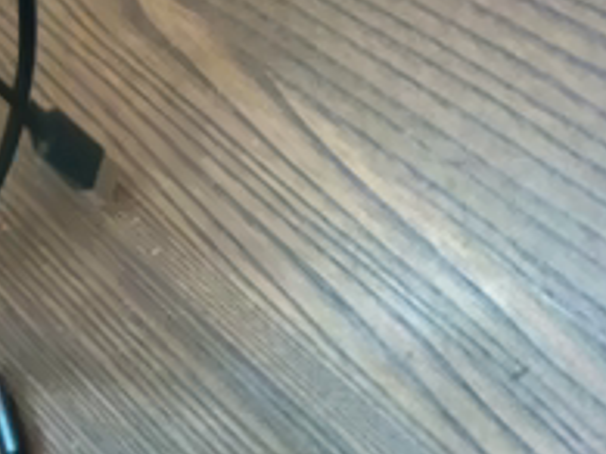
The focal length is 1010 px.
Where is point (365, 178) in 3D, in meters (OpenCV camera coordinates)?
(0.018, -0.015, 0.326)

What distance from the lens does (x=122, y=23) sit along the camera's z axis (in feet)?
1.135

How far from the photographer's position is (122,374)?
0.327m

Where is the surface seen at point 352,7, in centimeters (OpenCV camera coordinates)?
(1.4, -7.0, 33.5)

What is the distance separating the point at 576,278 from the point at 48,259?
0.166 m

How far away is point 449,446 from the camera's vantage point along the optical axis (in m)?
0.309

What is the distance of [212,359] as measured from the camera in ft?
1.061

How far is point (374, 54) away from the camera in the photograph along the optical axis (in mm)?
331

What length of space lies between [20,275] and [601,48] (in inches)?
7.72

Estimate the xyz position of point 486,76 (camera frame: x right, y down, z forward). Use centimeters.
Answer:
(5.4, -4.6, 32.5)

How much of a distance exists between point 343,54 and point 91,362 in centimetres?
12.9

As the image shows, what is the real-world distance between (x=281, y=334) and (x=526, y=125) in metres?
0.096

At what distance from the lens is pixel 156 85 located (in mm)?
340

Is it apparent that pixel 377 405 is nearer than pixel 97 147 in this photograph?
Yes

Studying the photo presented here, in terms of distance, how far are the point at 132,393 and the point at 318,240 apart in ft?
0.255

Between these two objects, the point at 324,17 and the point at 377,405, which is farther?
the point at 324,17

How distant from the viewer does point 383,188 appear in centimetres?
32.4

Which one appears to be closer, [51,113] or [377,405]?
[377,405]

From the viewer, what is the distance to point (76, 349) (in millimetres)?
330

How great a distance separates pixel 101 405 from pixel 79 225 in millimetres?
61

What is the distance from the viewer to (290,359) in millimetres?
320
